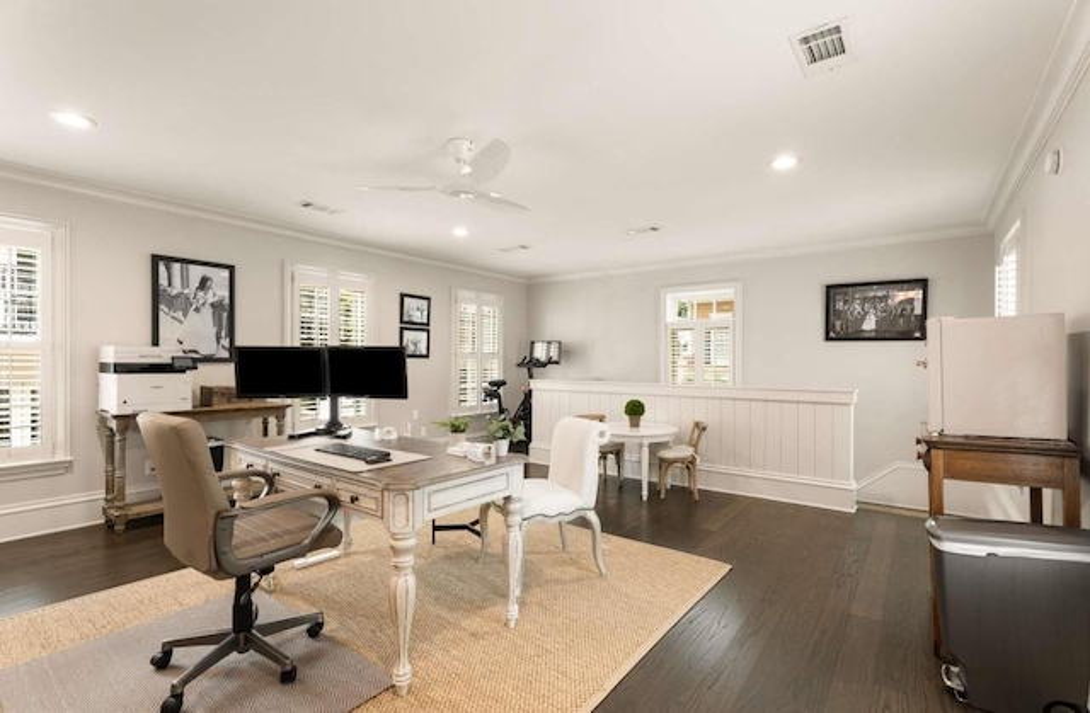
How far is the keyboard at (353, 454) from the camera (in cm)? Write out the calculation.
Opposite edges: (317, 447), (390, 461)
Real size ≈ 35.9 cm
Size in the image = √((390 − 317)² + (461 − 447)²) = 74 px
Focal length ≈ 520 px
Distance from the camera = focal length × real size / size in the image = 520 × 35.9 / 74 = 252.3 cm
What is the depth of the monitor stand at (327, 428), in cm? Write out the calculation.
Opposite edges: (288, 435), (350, 435)
Real size ≈ 37.2 cm
Size in the image = 350 − 288 = 62 px
Distance from the camera = focal length × real size / size in the image = 520 × 37.2 / 62 = 312.0 cm
